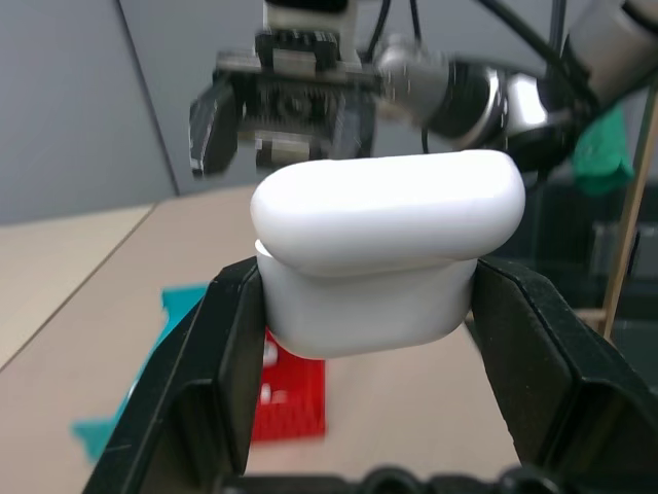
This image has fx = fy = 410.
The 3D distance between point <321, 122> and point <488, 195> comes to 130 mm.
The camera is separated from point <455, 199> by 71 mm.
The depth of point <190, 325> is 70 mm.
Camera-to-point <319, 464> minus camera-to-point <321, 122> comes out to 29 mm.
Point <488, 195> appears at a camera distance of 71 mm.
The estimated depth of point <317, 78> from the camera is 180 mm.
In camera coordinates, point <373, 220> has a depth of 71 mm.
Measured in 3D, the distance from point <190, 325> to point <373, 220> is 37 mm.
